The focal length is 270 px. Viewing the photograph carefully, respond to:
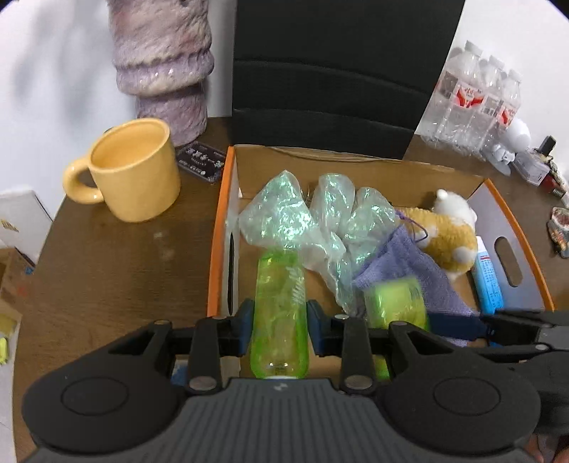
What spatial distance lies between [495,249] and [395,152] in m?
0.201

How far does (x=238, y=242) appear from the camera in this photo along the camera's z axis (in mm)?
249

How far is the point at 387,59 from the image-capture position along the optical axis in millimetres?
241

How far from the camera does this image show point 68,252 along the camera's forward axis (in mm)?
228

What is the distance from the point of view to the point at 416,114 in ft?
0.989

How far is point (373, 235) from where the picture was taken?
225 millimetres

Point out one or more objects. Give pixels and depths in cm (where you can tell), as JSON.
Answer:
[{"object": "black bag", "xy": [338, 60], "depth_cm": 24.7}, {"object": "clear green bottle", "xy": [279, 302]}, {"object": "yellow mug", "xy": [132, 171], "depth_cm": 20.8}, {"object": "orange-rimmed cardboard box", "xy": [217, 249], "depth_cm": 16.9}, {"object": "pack", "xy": [395, 306], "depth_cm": 16.8}, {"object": "purple vase", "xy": [163, 64], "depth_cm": 22.7}]

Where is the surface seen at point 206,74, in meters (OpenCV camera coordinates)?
(-0.093, -0.204, 0.272)

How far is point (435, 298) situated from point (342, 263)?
9.8 centimetres

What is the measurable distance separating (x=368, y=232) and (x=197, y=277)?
6.25 inches

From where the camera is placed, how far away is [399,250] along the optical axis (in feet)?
0.698

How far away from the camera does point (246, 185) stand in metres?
0.267

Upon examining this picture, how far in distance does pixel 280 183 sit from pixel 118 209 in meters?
0.173

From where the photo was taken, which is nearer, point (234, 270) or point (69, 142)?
point (234, 270)

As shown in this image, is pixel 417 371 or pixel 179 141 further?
pixel 179 141

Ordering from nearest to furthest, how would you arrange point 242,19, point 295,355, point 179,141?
point 295,355 → point 242,19 → point 179,141

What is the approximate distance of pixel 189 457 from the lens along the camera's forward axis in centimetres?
3.4

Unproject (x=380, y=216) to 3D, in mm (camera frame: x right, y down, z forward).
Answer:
(90, -22, 231)
